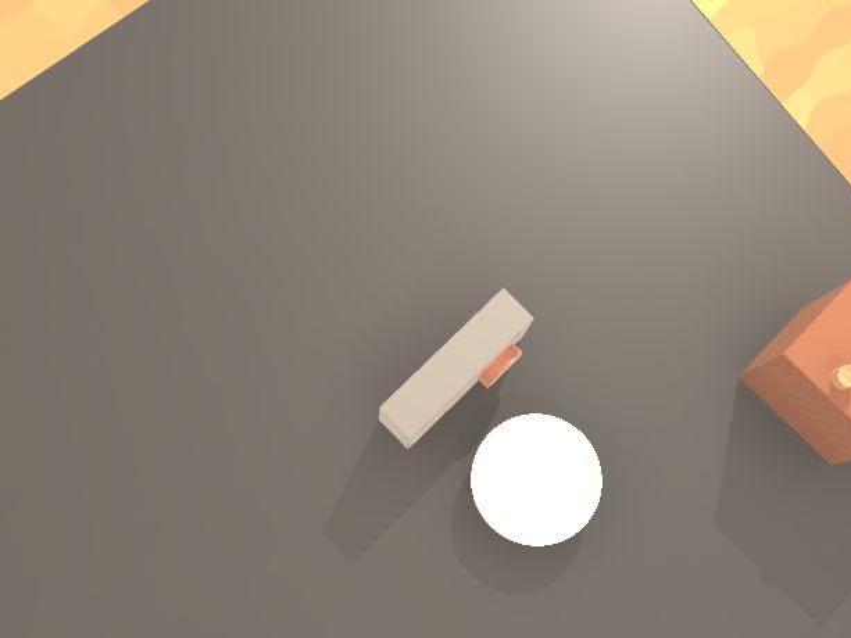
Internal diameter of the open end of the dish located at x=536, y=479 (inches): 2.4 inches
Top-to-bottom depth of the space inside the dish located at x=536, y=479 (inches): 0.6 inches
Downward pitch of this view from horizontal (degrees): 78°
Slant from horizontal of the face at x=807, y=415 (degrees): 90°
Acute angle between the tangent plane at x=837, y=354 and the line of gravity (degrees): 90°
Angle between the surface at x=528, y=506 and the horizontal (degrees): 0°
